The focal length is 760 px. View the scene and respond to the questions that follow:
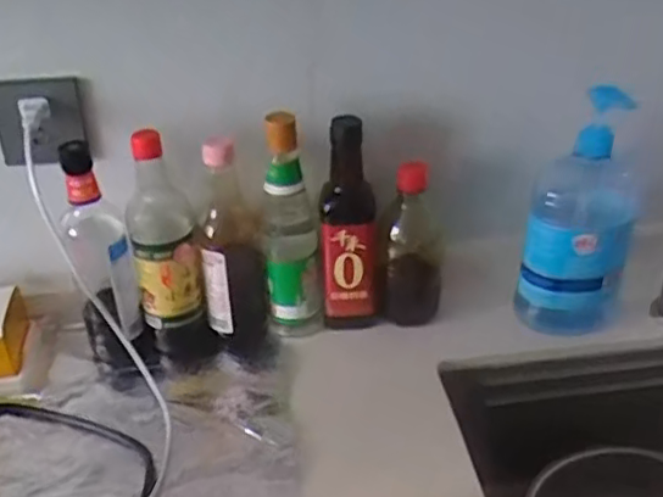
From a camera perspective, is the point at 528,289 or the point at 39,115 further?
the point at 528,289

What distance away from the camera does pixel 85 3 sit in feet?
3.135

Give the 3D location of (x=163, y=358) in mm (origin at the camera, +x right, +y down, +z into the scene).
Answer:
(-191, 126, 861)

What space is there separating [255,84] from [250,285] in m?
0.241

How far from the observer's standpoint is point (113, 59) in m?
1.004

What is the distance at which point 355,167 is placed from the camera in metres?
0.808

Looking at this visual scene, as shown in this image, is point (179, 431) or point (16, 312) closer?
point (179, 431)

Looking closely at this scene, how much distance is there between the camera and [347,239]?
2.666ft

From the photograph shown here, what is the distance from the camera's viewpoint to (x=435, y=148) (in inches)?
34.65

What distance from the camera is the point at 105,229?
0.809 m

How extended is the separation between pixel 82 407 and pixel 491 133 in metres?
0.518

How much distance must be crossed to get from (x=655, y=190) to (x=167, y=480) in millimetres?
683

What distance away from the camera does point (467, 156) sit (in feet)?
2.877

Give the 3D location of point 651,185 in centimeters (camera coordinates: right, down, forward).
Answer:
(39.8, -7.8, 94.9)

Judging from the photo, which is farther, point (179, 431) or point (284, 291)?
point (284, 291)

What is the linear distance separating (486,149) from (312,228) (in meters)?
0.215

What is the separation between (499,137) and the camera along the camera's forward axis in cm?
81.9

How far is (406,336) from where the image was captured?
0.898 meters

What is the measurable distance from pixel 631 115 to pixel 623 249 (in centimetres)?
14.7

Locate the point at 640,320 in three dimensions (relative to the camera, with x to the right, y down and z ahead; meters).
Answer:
(0.359, 0.084, 0.886)

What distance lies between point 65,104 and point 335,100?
29.7cm
